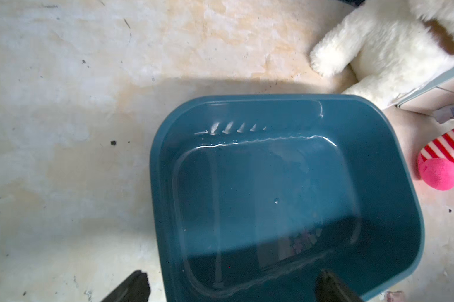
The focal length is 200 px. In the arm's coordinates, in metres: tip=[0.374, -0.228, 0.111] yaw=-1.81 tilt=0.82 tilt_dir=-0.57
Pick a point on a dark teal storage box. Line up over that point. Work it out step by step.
Dark teal storage box: pixel (283, 191)
Spot straight below the gripper: (202, 257)
Gap right in the picture ≈ 0.087 m
Gap up in the picture ≈ 0.061 m
Picture right, in the arm's axes = (cos(yaw), sin(yaw)) = (cos(-1.81), sin(-1.81)) = (-0.237, -0.972)
Picture up, in the arm's axes = (-sin(yaw), cos(yaw)) = (0.972, -0.237)
Move = gap right × picture right + gap up × picture up = 0.087 × (-0.237, -0.972) + 0.061 × (0.972, -0.237) = (0.039, -0.099) m
New position = tip + move = (0.374, -0.228) + (0.039, -0.099) = (0.413, -0.327) m
Length of the move = √(0.039² + (-0.099)²) = 0.106 m
Lined up already (within 0.02 m)? 0.106 ≥ 0.02, so no
